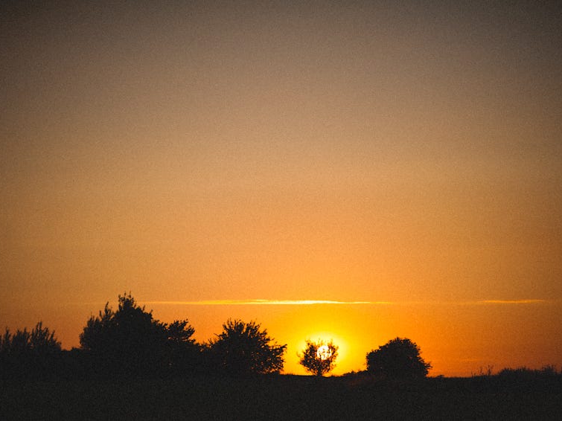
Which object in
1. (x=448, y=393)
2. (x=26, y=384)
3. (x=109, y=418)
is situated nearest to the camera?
(x=109, y=418)

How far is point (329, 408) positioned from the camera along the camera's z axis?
83.9ft

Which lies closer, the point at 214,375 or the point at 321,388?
the point at 321,388

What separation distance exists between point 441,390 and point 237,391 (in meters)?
11.1

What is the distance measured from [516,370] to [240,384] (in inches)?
651

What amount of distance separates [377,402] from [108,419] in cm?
1245

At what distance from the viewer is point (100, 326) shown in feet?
166

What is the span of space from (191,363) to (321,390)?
1047 inches

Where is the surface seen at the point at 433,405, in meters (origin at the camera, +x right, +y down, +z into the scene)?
(7.09, 9.06, 25.55)

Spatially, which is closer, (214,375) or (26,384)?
(26,384)

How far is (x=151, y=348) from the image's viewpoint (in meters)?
51.2

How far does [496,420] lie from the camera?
873 inches

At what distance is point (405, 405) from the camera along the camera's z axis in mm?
25682

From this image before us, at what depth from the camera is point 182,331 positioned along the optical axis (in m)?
54.5

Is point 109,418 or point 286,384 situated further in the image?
point 286,384

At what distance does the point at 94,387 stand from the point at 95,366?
58.2ft

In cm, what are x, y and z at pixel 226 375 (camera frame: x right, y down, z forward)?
(-525, 1593, 5282)

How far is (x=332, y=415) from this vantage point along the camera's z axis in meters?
24.2

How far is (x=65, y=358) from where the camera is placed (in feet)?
158

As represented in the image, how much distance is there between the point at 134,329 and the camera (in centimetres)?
5148

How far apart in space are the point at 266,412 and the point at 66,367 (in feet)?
93.3

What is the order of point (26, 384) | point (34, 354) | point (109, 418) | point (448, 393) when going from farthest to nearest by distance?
point (34, 354), point (26, 384), point (448, 393), point (109, 418)

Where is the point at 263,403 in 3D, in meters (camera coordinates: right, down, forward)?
(-0.88, 9.55, 27.03)
